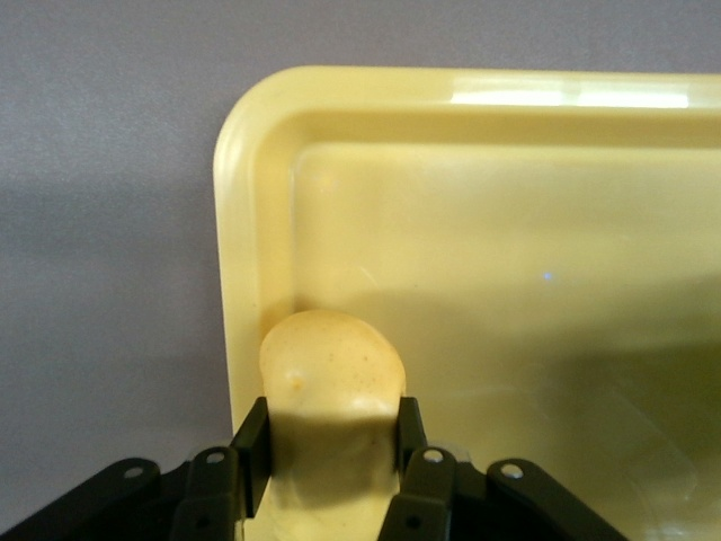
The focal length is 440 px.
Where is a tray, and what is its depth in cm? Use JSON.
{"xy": [519, 222], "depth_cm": 19.6}
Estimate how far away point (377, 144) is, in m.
0.187
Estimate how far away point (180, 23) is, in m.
0.172
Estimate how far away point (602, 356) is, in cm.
21.2
